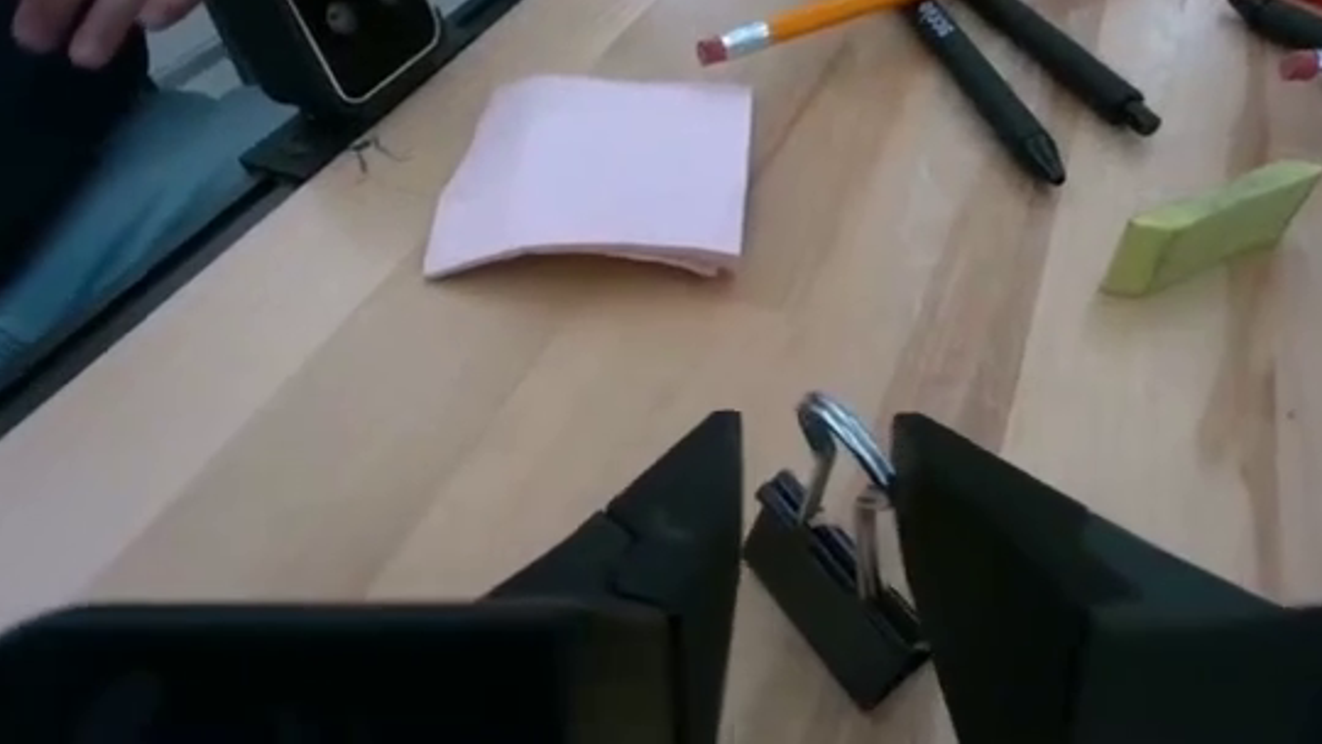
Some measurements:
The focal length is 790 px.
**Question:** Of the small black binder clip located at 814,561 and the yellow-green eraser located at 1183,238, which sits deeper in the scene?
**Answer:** yellow-green eraser

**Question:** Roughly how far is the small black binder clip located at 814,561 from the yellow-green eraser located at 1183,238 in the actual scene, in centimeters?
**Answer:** 10.4

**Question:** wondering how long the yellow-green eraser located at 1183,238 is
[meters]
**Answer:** 0.049

